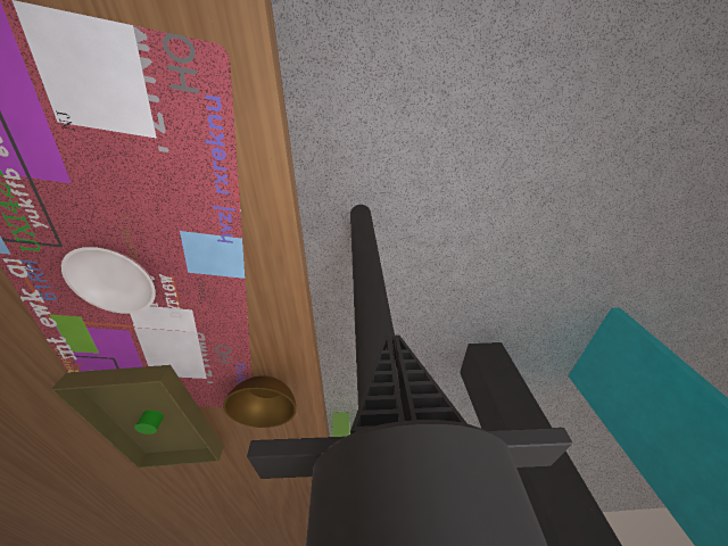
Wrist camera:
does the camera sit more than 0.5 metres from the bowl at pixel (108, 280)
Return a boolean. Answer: false
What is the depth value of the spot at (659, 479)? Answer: about 1.41 metres
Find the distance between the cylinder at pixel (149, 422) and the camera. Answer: about 0.42 metres
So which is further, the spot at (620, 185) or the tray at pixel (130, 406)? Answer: the spot at (620, 185)
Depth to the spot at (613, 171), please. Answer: about 1.20 metres
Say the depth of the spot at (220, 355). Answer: about 0.38 metres
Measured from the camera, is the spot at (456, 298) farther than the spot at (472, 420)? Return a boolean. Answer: false
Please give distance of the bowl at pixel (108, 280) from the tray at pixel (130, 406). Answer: about 0.24 metres
